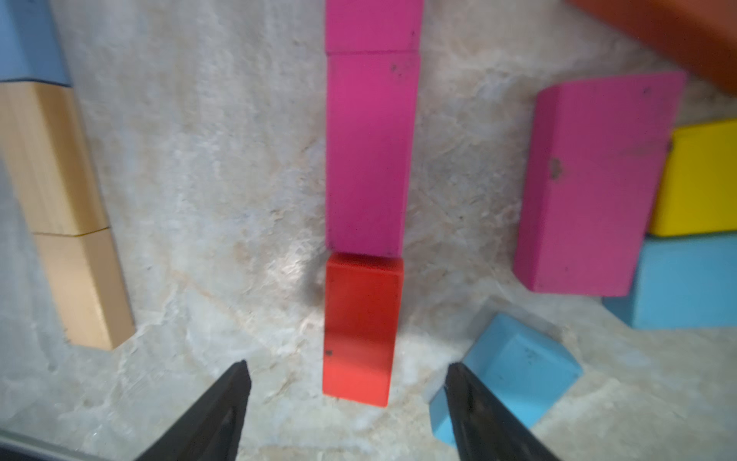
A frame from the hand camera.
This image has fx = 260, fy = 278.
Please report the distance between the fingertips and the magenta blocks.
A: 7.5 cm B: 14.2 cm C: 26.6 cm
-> A: 7.5 cm
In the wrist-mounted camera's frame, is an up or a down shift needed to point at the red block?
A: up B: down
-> A: up
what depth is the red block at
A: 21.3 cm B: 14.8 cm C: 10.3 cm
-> C: 10.3 cm
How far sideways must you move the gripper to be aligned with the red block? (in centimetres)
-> right by 0.3 cm
